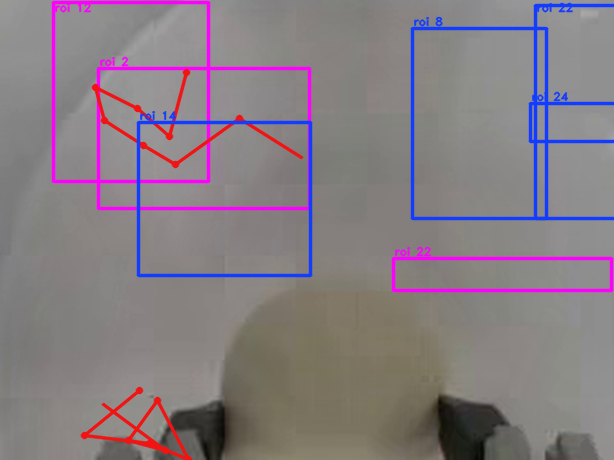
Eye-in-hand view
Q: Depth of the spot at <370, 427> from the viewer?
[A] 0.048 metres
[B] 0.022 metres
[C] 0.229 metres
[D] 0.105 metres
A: [C] 0.229 metres
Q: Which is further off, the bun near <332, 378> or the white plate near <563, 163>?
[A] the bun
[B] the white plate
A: [B] the white plate
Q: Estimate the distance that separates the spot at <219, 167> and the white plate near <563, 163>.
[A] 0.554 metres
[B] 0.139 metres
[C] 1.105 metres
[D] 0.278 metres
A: [B] 0.139 metres
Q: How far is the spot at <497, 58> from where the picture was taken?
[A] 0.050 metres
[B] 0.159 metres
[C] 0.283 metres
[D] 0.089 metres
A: [C] 0.283 metres
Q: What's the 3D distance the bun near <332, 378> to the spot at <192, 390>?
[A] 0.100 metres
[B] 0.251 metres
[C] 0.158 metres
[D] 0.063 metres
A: [D] 0.063 metres
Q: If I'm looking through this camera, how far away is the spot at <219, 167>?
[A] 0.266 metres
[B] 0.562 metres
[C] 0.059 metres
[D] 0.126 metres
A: [A] 0.266 metres
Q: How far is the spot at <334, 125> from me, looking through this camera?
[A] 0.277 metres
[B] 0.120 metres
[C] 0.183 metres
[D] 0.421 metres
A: [A] 0.277 metres
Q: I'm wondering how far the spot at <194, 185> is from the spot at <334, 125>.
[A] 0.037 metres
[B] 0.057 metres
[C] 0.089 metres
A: [B] 0.057 metres
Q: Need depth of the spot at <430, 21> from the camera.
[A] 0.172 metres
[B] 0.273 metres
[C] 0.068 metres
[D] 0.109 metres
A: [B] 0.273 metres
